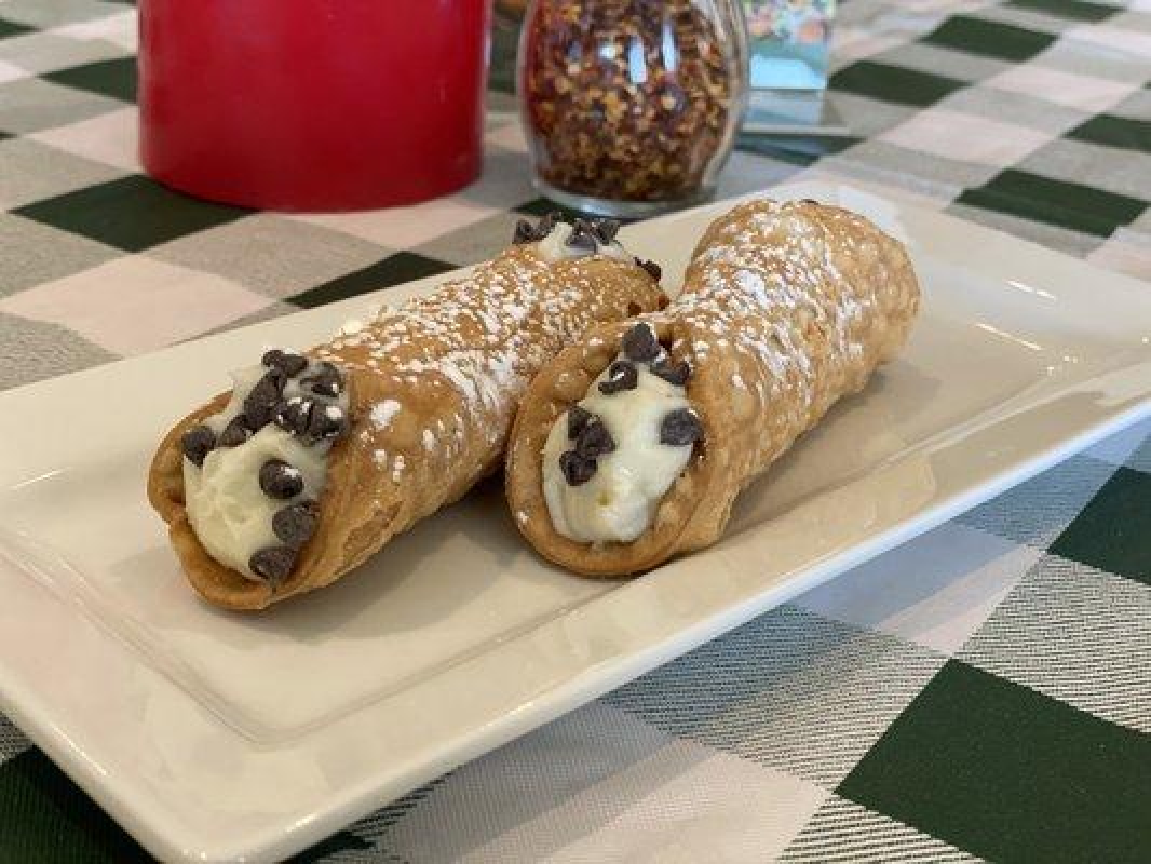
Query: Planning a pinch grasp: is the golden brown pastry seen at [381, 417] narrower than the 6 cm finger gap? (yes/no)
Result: Yes
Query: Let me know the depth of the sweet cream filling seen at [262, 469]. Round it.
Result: About 44 cm
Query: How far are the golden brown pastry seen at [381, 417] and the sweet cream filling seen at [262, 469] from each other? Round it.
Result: About 3 cm
